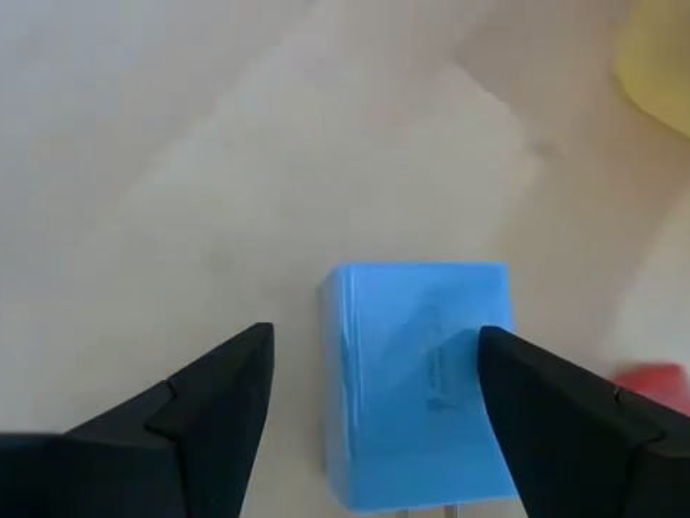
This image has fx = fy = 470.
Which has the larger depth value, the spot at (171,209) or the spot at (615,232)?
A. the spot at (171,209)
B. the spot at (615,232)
B
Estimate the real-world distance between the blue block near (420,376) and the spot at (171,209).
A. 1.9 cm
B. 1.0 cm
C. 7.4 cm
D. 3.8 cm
C
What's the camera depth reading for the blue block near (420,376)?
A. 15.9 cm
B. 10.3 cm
B
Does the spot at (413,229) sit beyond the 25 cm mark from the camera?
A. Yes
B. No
B
